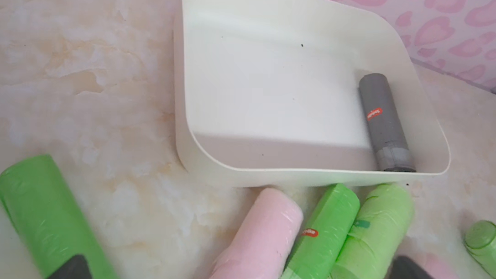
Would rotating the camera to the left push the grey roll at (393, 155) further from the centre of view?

yes

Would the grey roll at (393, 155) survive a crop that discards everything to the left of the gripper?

yes

